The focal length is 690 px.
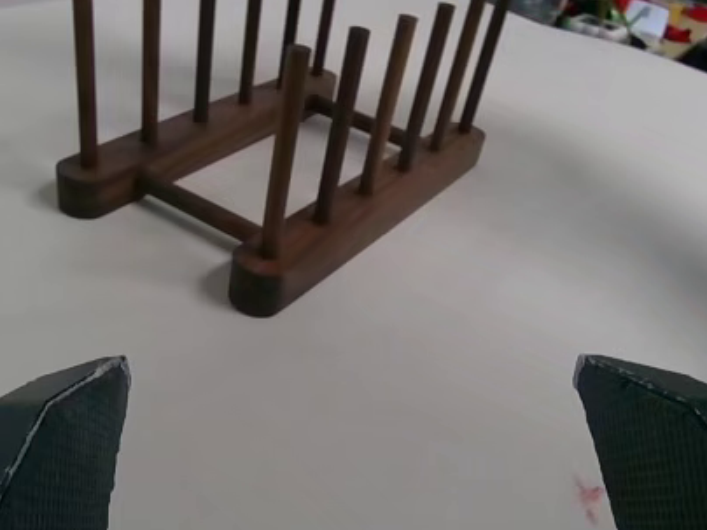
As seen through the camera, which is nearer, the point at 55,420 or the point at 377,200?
the point at 55,420

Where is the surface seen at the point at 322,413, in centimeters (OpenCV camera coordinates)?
(-1.0, 4.7, 21.7)

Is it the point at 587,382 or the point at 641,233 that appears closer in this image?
the point at 587,382

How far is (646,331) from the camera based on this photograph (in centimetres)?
29.2

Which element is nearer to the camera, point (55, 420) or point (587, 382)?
point (55, 420)

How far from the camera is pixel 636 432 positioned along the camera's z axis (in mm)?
89

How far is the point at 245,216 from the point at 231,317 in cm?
7.5

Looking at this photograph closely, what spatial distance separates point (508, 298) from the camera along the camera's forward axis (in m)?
0.29

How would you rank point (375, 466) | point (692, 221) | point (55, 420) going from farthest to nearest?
1. point (692, 221)
2. point (375, 466)
3. point (55, 420)

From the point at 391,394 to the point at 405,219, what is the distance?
12.2cm

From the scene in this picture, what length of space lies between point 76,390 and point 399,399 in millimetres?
158

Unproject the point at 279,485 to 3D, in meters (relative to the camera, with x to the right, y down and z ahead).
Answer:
(-0.021, 0.062, 0.188)

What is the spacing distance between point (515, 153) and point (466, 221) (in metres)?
0.10

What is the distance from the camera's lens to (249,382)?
8.75 inches

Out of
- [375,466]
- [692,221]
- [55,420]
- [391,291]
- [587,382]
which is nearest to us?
[55,420]

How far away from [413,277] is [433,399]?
0.07 m

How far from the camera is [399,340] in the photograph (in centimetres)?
25.7

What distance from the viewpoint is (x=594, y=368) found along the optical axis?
0.334 ft

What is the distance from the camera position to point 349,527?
181 millimetres

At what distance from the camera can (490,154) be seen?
41.6 centimetres

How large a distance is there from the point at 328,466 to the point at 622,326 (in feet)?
0.51

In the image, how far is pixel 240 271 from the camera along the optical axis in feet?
0.81

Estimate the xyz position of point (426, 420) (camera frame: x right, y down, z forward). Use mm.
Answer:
(23, 50, 223)
